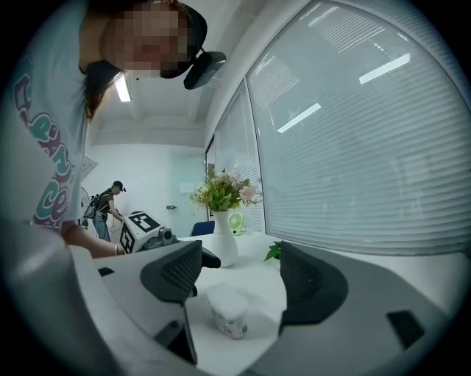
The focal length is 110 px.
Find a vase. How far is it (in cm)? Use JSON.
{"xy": [224, 246], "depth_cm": 34.8}
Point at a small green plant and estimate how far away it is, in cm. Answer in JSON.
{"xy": [274, 253], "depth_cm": 29.7}
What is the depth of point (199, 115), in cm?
253.6
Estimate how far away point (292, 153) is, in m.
0.533
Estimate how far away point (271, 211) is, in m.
0.680
